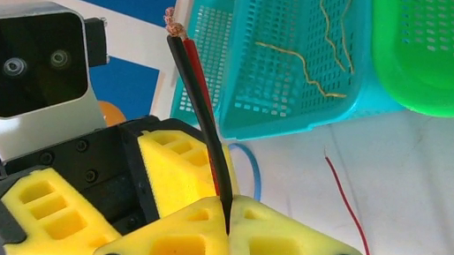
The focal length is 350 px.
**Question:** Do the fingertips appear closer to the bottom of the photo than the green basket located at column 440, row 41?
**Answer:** Yes.

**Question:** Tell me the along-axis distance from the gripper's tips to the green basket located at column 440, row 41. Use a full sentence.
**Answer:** For the fingertips to be even with the green basket located at column 440, row 41, the arm must advance 19.6 centimetres.

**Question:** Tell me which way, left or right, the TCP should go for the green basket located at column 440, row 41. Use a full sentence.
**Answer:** For alignment with the green basket located at column 440, row 41, the direction of travel is right.

